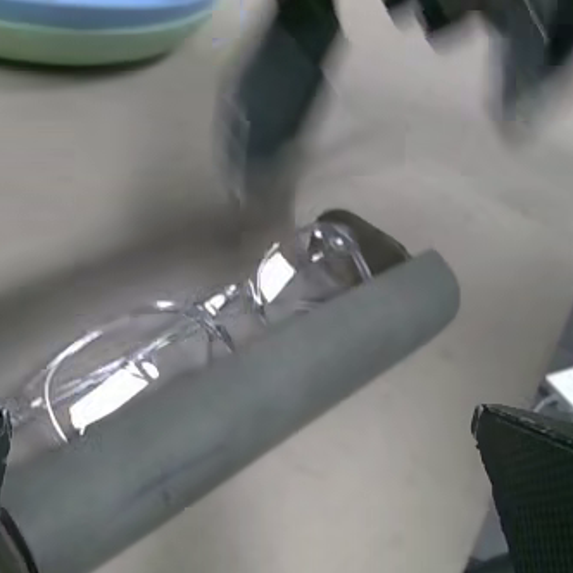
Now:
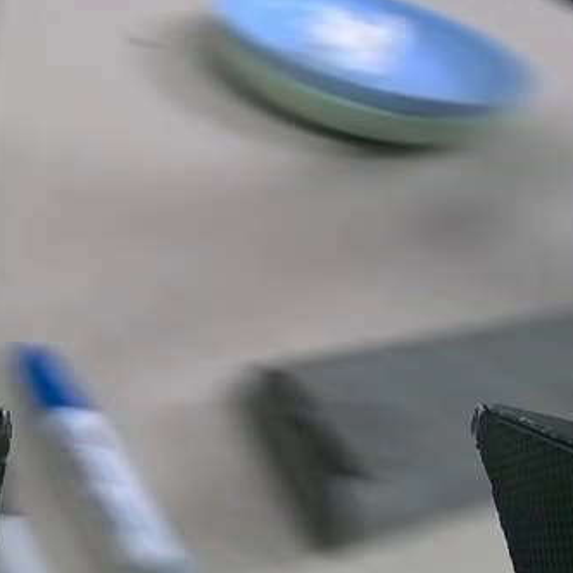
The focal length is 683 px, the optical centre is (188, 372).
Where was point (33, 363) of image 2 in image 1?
out of view
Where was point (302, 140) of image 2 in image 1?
out of view
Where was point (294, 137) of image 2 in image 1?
out of view
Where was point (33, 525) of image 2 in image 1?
out of view
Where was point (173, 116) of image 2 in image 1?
out of view
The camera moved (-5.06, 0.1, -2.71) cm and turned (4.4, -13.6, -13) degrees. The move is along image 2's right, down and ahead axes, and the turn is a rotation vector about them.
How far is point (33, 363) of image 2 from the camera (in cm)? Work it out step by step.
In image 1: out of view, so can't triangulate
Estimated depth ≈ 20.4 cm
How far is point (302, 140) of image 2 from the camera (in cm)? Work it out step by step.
In image 1: out of view, so can't triangulate
Estimated depth ≈ 34.6 cm
